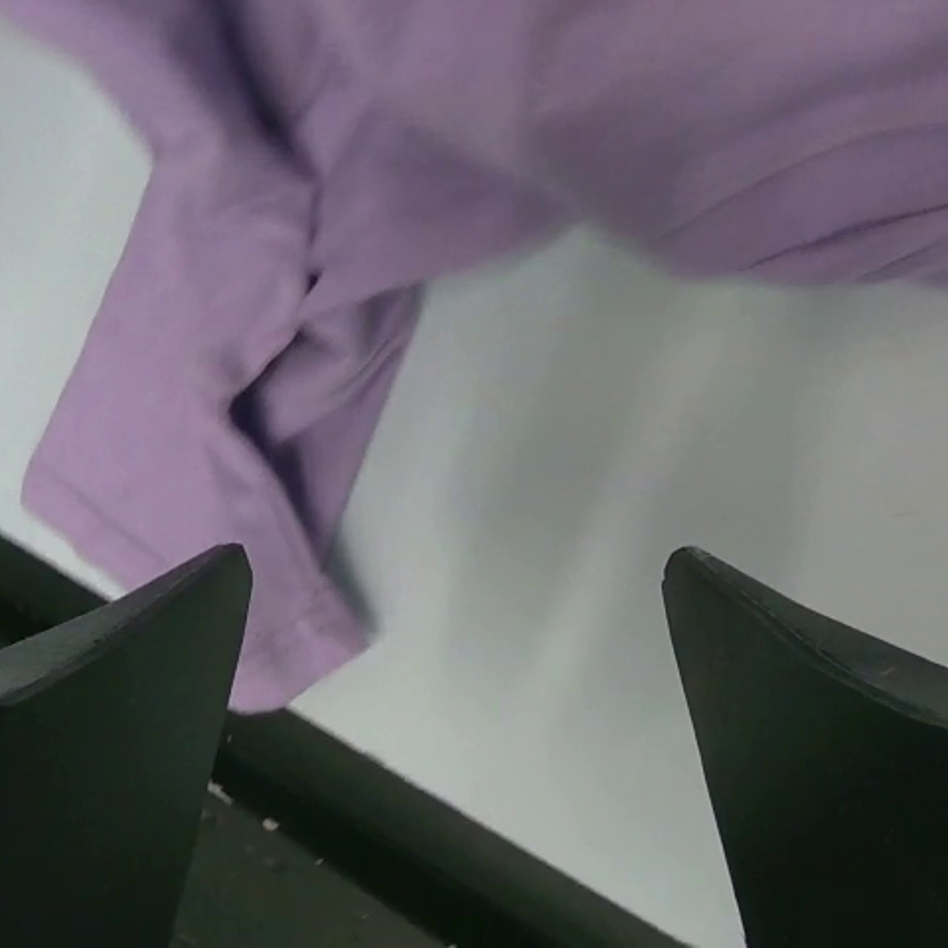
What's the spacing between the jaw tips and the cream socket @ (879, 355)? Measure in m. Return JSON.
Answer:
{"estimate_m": null}
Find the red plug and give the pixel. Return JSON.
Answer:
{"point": null}
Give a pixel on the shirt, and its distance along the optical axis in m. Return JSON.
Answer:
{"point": [275, 336], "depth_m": 0.261}
